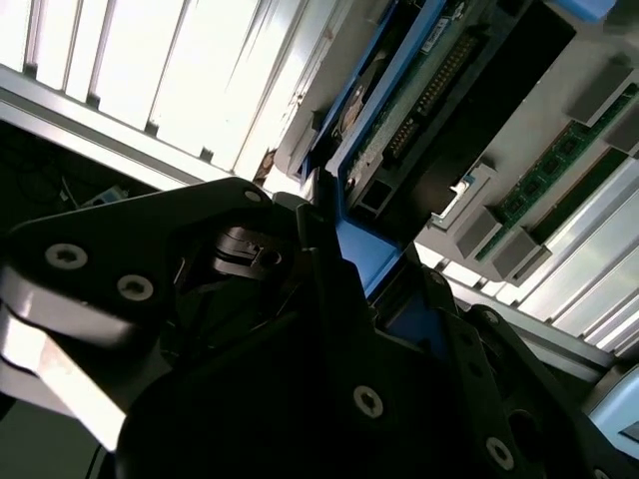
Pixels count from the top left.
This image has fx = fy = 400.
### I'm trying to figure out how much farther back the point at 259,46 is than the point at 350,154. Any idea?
About 8.7 cm

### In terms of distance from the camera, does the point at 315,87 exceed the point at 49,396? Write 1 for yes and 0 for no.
1

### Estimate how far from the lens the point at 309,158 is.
About 22.2 cm

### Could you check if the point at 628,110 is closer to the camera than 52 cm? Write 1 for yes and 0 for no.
1

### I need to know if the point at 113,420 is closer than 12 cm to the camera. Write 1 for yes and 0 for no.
1

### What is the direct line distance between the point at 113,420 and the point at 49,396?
About 2.4 cm

